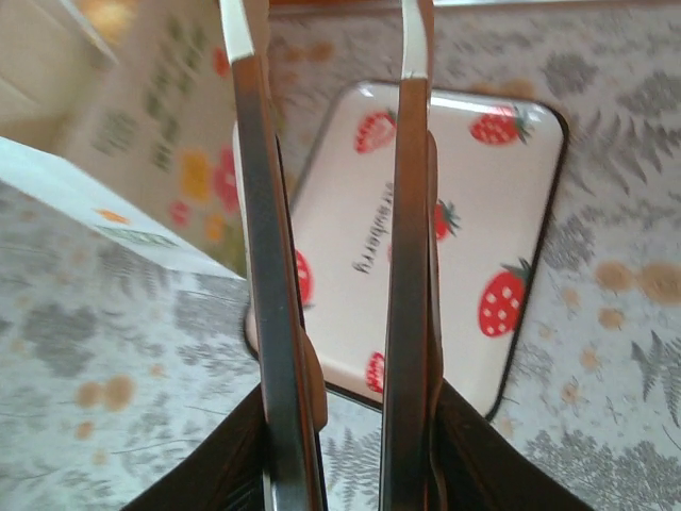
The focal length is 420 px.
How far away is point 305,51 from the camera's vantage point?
56.7cm

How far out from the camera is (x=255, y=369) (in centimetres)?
43.6

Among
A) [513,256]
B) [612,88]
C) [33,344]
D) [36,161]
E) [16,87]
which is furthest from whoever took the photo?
[33,344]

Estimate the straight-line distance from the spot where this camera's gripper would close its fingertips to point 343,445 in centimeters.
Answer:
32.8

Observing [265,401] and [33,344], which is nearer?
[265,401]

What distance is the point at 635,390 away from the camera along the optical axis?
34.7 cm

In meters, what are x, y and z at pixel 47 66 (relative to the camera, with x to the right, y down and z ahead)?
(-0.242, -0.158, 0.337)

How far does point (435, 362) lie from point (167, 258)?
0.411 meters

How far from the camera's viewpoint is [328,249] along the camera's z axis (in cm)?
45.6

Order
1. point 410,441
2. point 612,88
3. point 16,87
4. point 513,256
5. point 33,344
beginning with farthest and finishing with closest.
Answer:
point 33,344, point 612,88, point 513,256, point 16,87, point 410,441

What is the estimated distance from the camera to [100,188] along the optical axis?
274 mm

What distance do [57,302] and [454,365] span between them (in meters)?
0.497

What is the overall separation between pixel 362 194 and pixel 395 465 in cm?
40.5

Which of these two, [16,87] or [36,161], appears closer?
[36,161]

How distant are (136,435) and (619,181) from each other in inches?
22.34

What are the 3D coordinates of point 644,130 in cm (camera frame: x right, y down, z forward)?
(30.7, -13.1, 41.6)

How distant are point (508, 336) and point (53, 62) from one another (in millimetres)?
458

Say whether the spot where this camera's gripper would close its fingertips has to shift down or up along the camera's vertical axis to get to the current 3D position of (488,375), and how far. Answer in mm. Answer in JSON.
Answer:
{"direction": "down", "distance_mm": 72}

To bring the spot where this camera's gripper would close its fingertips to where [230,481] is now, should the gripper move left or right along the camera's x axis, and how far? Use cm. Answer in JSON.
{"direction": "left", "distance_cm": 2.0}

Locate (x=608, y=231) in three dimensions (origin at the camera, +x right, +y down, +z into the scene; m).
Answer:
(0.255, -0.027, 0.394)

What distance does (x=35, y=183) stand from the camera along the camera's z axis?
11.28 inches

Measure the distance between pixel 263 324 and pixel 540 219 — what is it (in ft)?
1.285

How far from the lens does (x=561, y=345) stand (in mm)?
372

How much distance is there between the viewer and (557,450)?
347 mm

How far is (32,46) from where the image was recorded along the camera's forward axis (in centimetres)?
32.5

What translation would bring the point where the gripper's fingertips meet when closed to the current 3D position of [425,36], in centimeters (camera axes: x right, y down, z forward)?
(2.0, -9.1, 1.3)

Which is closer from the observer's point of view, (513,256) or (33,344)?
(513,256)
